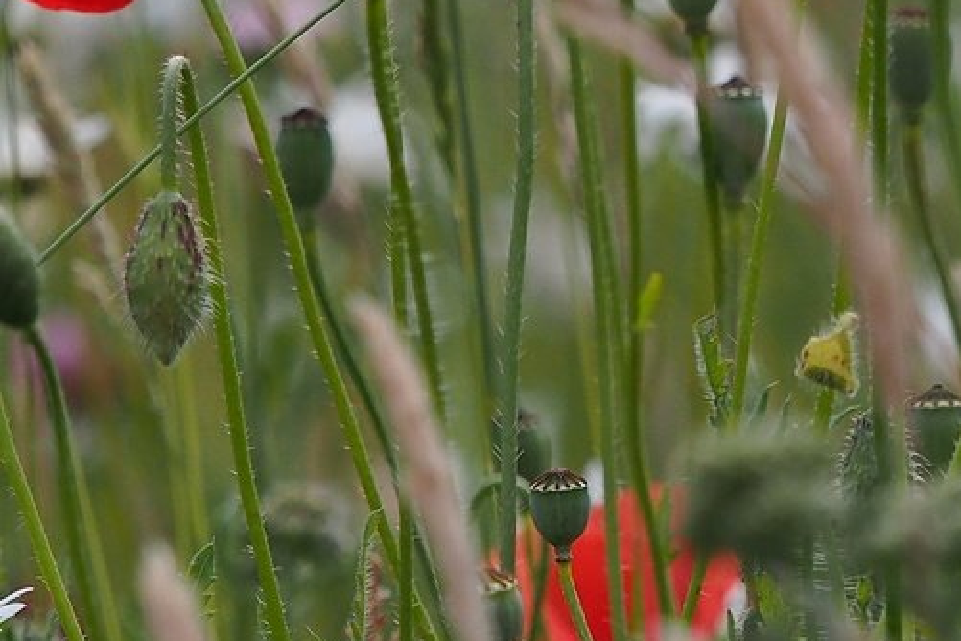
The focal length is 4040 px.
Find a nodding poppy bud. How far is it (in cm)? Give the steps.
Pixel: (165, 275)
Opposite edges: (165, 192), (165, 361)
Size in pixels = 361 - 192 = 169 px
Physical size ≈ 2.1 cm
Depth = focal length × physical size / size in pixels = 4040 × 2.1 / 169 = 50.2 cm
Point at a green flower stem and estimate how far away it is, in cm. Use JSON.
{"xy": [524, 108], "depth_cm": 51.6}
